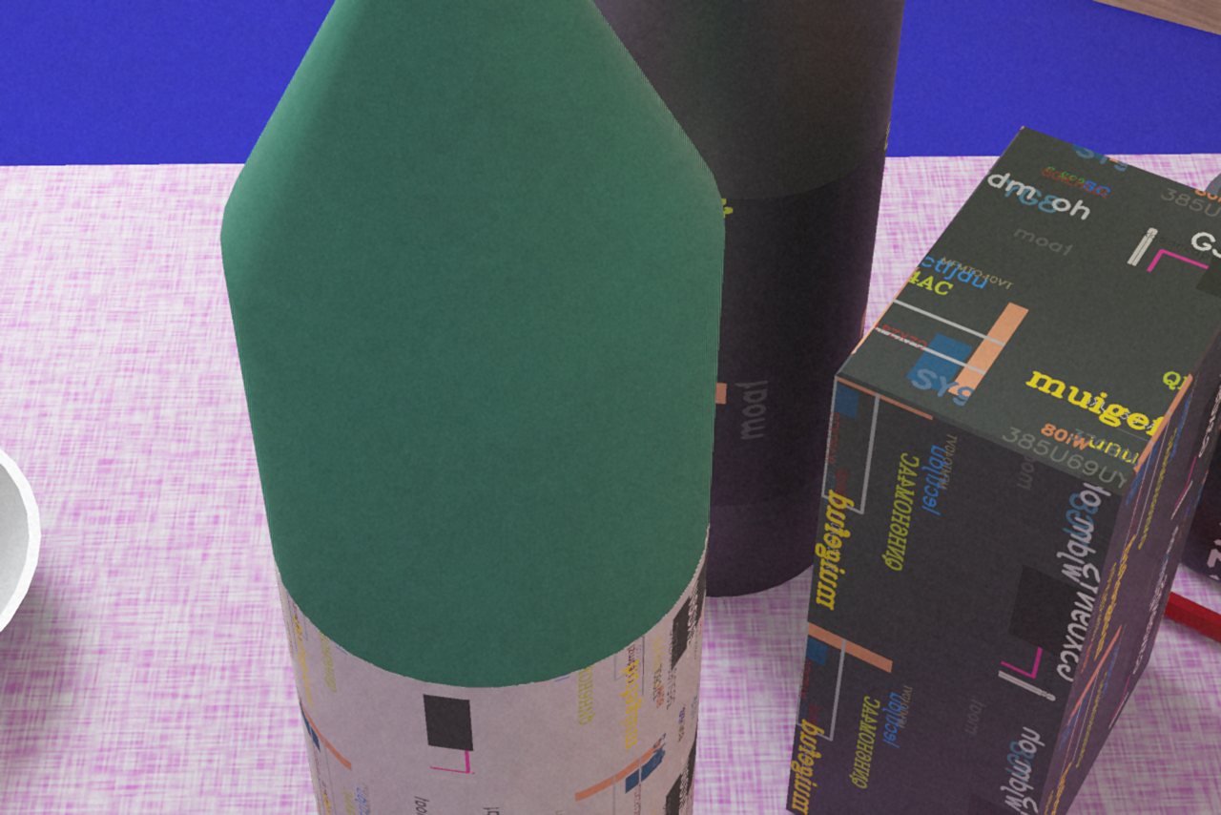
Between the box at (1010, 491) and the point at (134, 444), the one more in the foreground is the box at (1010, 491).
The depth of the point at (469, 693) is 402 mm.
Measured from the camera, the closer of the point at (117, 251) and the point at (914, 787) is the point at (914, 787).
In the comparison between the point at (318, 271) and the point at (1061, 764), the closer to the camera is the point at (318, 271).
